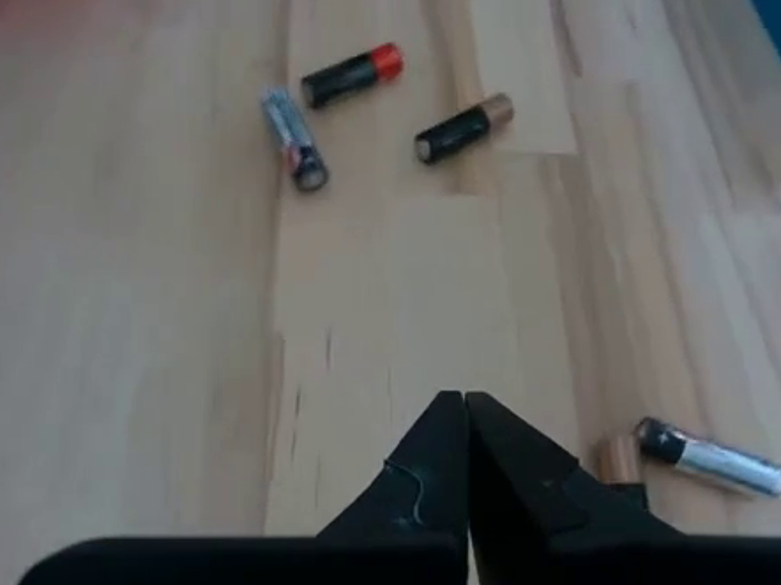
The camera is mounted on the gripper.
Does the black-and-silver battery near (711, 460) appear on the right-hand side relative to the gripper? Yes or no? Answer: Yes.
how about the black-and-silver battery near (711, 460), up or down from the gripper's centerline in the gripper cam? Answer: Down.
